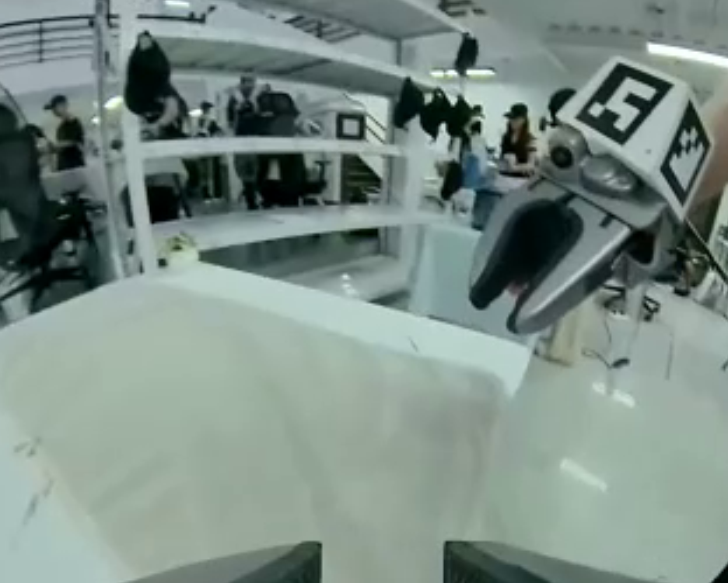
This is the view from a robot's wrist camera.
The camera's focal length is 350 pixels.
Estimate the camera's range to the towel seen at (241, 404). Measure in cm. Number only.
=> 29
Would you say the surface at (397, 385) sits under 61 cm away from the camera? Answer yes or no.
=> Yes.
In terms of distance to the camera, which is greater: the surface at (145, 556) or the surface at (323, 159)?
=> surface at (323, 159)
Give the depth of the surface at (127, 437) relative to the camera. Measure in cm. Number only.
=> 24
